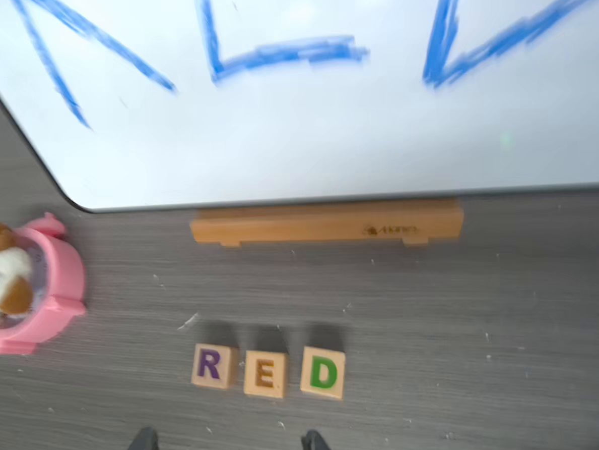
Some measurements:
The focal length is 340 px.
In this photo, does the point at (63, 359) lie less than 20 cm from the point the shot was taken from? no
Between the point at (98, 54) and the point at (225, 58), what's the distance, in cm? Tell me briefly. The distance is about 8.6 cm.
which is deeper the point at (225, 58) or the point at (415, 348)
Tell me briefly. The point at (415, 348) is deeper.
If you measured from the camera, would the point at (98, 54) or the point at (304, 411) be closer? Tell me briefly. It's the point at (98, 54).
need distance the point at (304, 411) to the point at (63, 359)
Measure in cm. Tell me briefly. My estimate is 24.9 cm.
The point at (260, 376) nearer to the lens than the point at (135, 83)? no
